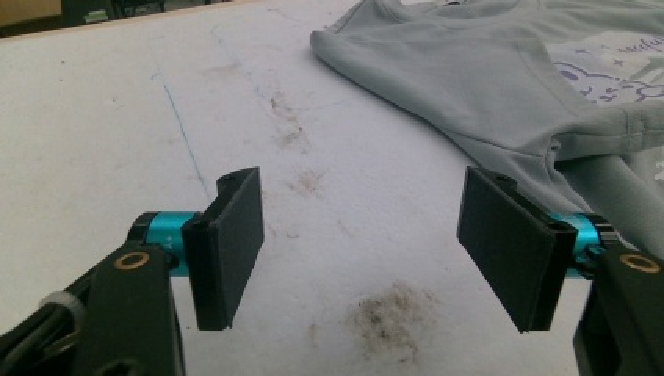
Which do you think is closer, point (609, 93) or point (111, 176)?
point (111, 176)

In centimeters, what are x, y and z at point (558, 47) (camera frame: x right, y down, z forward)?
(17.4, -10.6, 25.6)

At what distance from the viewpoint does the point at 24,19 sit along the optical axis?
1392mm

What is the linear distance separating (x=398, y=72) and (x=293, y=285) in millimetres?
157

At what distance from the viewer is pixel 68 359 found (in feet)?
0.185

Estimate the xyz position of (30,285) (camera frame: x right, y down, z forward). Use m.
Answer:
(-0.113, 0.037, 0.127)

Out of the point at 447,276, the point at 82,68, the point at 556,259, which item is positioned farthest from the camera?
the point at 82,68

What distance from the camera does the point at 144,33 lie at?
29.1 centimetres

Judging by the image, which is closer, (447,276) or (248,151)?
(447,276)

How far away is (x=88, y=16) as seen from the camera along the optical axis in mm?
1214

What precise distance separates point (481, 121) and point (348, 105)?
79 millimetres

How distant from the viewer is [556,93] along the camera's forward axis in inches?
8.01

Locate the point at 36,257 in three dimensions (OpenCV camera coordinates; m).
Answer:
(-0.119, 0.029, 0.136)

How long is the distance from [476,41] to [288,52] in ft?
0.466

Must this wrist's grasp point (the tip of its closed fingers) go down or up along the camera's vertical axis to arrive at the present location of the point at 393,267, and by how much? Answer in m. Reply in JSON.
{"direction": "down", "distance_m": 0.025}

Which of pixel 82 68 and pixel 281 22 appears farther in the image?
pixel 281 22

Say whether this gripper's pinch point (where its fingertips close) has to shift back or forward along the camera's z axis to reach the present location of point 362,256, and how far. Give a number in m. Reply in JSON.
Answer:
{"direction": "forward", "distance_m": 0.025}

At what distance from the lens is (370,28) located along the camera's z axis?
11.10 inches

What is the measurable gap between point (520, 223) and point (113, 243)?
0.149m

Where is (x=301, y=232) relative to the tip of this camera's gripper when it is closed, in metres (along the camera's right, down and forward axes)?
(-0.023, 0.013, 0.033)

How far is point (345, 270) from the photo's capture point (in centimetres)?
13.3

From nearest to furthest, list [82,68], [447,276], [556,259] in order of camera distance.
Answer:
[556,259]
[447,276]
[82,68]

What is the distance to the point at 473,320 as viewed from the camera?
0.392ft

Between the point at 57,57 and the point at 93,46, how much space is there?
0.027 meters

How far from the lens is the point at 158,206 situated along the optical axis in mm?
155

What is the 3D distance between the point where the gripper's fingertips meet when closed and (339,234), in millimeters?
36

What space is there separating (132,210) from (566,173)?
0.203m
